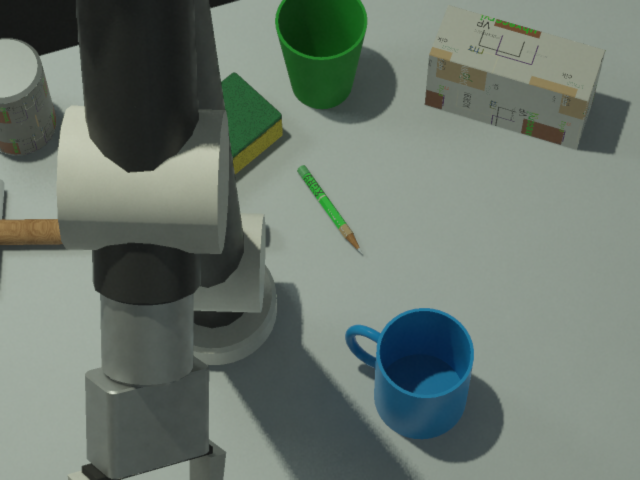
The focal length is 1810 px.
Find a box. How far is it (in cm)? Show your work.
Pixel: (512, 76)
Opposite edges: (430, 52), (592, 100)
Size in pixels = √((592 − 430)² + (100 − 52)²) = 169 px
Physical size ≈ 16.4 cm
Depth = focal length × physical size / size in pixels = 1810 × 16.4 / 169 = 175.6 cm
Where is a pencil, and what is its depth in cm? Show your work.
Pixel: (328, 206)
Opposite edges: (300, 166), (361, 253)
Size in pixels = √((361 − 300)² + (253 − 166)²) = 106 px
Physical size ≈ 11.1 cm
Depth = focal length × physical size / size in pixels = 1810 × 11.1 / 106 = 189.5 cm
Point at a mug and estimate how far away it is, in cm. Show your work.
Pixel: (418, 367)
Opposite edges: (374, 390), (472, 345)
Size in pixels = √((472 − 374)² + (390 − 345)²) = 108 px
Physical size ≈ 10.1 cm
Depth = focal length × physical size / size in pixels = 1810 × 10.1 / 108 = 169.3 cm
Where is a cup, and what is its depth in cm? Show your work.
Pixel: (321, 39)
Opposite edges: (283, 54), (359, 54)
Size in pixels = 359 − 283 = 76 px
Physical size ≈ 7.4 cm
Depth = focal length × physical size / size in pixels = 1810 × 7.4 / 76 = 176.2 cm
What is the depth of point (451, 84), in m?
1.796
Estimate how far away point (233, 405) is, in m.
1.701
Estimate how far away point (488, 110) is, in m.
1.815
